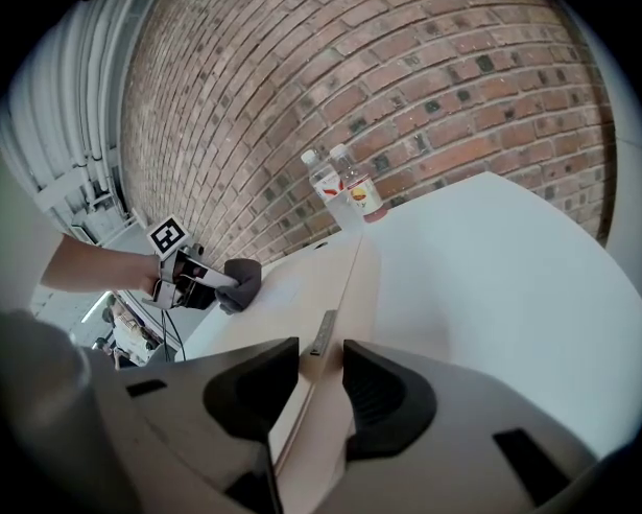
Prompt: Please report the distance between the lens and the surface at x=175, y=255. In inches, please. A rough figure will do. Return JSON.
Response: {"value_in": 8}

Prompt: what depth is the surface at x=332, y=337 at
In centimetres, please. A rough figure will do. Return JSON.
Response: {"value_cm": 11}

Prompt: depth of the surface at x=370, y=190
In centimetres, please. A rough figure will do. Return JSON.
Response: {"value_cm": 35}

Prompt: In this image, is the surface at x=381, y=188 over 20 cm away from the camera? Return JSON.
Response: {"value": true}

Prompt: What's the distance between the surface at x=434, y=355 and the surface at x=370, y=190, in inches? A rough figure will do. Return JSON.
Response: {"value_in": 14}

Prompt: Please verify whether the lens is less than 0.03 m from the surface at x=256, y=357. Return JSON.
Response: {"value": false}

